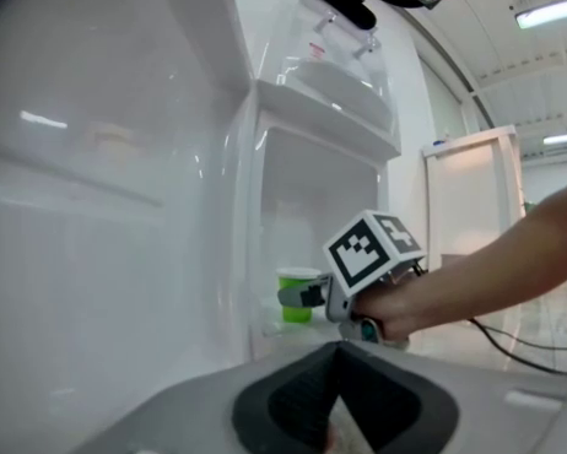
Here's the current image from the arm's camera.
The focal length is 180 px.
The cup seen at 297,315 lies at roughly 26 centimeters from the camera.
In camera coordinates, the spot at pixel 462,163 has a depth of 68 centimeters.
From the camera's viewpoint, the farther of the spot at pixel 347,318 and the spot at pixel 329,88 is the spot at pixel 329,88.
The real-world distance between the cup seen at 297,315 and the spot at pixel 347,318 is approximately 12 centimeters.
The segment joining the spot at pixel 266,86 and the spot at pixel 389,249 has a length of 24 centimeters.
